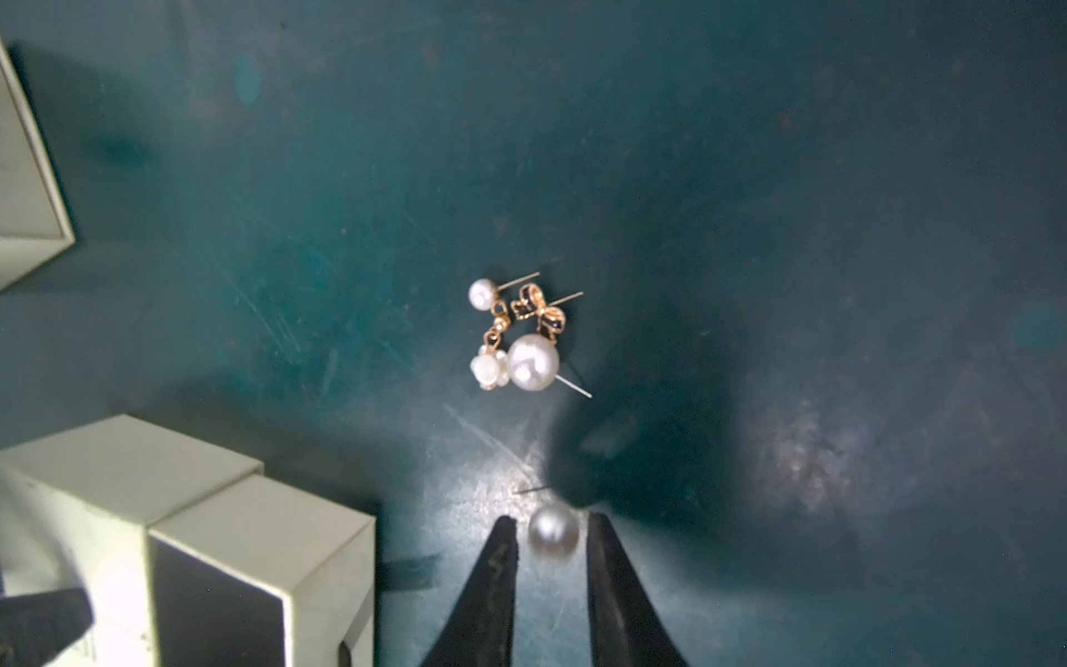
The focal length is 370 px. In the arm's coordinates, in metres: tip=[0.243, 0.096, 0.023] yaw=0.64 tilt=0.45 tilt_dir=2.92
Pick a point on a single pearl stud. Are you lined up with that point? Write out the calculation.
Single pearl stud: at (552, 532)
Spot straight below the gripper: (554, 506)
Error right in the image: about 0.000 m
Error up in the image: about -0.007 m
Image right, in the arm's axes = (cos(yaw), sin(yaw)) = (cos(0.64), sin(0.64)) = (0.802, 0.597)
Image up, in the arm's axes = (-sin(yaw), cos(yaw)) = (-0.597, 0.802)
Move = error right * image right + error up * image up = 0.000 * (0.802, 0.597) + (-0.007) * (-0.597, 0.802) = (0.004, -0.006) m
Target = tip + move = (0.243, 0.096) + (0.004, -0.006) = (0.247, 0.090) m
Length of the move = sqrt(0.004^2 + (-0.006)^2) = 0.007 m
Lined up (within 0.02 m)? 0.007 < 0.02, so yes
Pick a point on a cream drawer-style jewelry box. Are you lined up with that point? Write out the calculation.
Cream drawer-style jewelry box: at (231, 548)
Spot straight below the gripper: (554, 506)
Error right in the image: about -0.086 m
Error up in the image: about -0.010 m
Image right, in the arm's axes = (cos(yaw), sin(yaw)) = (cos(0.64), sin(0.64)) = (0.802, 0.597)
Image up, in the arm's axes = (-sin(yaw), cos(yaw)) = (-0.597, 0.802)
Move = error right * image right + error up * image up = -0.086 * (0.802, 0.597) + (-0.010) * (-0.597, 0.802) = (-0.063, -0.059) m
Target = tip + move = (0.243, 0.096) + (-0.063, -0.059) = (0.180, 0.037) m
Length of the move = sqrt((-0.063)^2 + (-0.059)^2) = 0.086 m
Lined up (within 0.02 m)? 0.086 >= 0.02, so no
